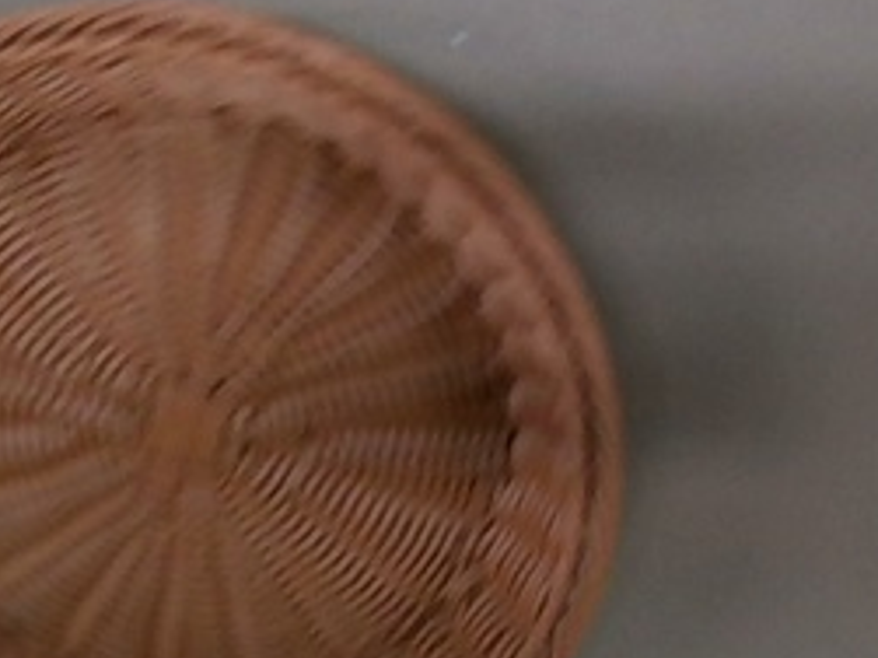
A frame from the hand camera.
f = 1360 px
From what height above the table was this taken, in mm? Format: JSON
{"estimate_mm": 465}
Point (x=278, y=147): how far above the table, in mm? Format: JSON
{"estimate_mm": 15}
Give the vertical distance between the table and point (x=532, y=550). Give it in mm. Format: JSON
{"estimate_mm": 37}
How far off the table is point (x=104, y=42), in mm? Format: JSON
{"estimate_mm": 58}
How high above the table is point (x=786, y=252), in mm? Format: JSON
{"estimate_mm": 0}
